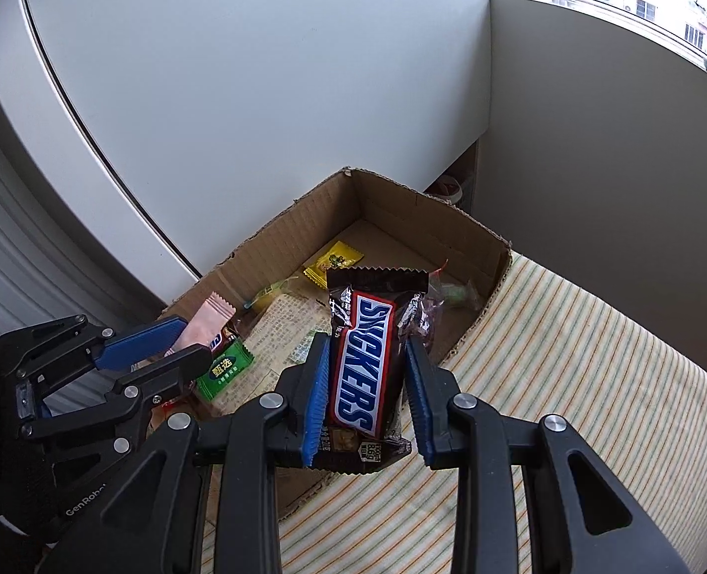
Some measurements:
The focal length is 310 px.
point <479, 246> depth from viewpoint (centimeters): 20
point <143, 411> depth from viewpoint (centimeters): 10
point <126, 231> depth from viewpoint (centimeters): 18
